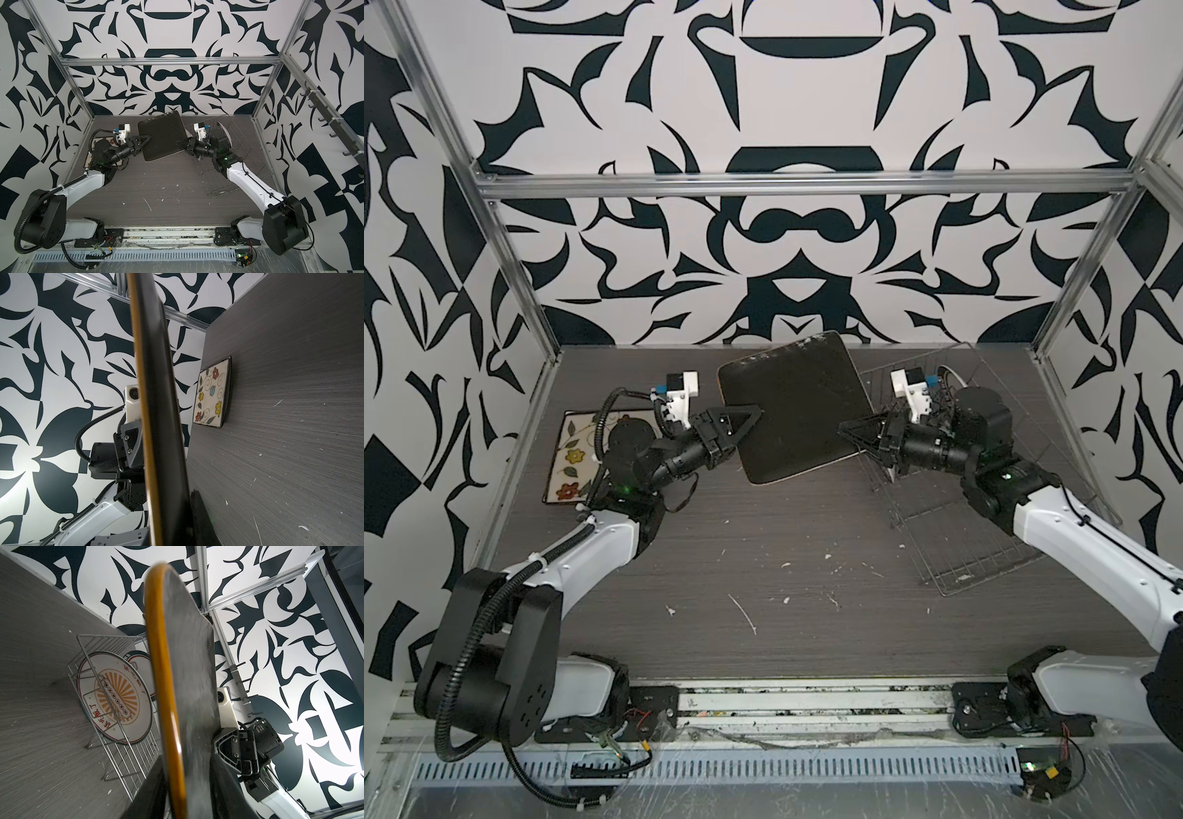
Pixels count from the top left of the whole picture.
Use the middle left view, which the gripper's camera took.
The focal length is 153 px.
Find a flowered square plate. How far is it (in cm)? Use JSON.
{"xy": [212, 395], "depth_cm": 56.0}
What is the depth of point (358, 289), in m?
0.237
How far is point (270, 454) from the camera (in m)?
0.333
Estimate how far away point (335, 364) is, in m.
0.249
